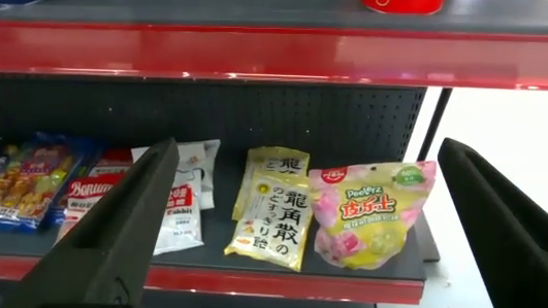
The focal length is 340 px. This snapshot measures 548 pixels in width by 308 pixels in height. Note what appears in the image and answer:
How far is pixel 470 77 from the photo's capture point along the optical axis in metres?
0.258

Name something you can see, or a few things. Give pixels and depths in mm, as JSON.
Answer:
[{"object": "sachets", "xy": [272, 213], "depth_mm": 619}]

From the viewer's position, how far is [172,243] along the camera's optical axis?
23.35 inches

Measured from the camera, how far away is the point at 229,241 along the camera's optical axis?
0.605 metres

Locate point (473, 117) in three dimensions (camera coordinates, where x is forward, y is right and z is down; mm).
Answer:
(1680, 1004, -180)

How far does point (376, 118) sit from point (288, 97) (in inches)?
7.39

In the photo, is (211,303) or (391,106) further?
(211,303)

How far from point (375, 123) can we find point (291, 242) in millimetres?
308

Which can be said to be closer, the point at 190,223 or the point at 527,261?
the point at 527,261

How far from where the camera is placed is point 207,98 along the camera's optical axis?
68.5 cm

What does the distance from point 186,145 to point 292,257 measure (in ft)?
1.015

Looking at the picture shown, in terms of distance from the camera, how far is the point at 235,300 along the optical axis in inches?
36.68

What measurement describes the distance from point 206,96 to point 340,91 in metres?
0.264

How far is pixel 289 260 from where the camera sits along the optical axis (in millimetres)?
563

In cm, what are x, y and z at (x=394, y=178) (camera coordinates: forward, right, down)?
(46.2, 16.7, 3.5)

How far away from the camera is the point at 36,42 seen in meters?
0.276

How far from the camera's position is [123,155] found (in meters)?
0.759

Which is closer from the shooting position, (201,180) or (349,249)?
(349,249)
